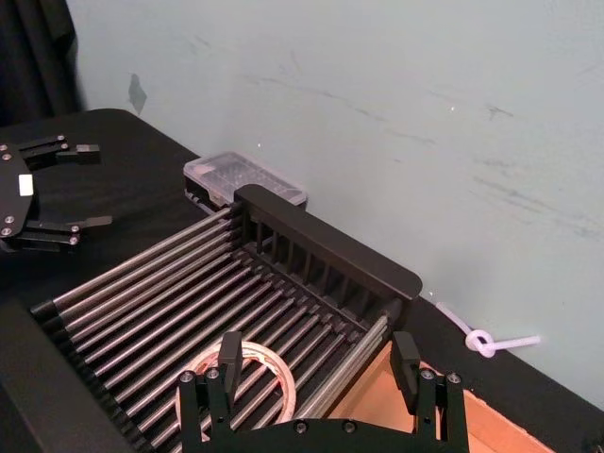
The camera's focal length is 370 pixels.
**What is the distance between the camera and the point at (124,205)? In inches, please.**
Roughly 20.0 inches from the viewpoint.

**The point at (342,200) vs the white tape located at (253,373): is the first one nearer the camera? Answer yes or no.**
No

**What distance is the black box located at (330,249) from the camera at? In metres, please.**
I'd say 0.344 metres.

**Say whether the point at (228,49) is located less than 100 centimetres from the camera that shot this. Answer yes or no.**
Yes

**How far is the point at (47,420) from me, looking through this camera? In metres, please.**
It's 0.205 metres away.

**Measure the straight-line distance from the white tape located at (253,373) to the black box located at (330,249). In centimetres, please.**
approx 12.8 centimetres

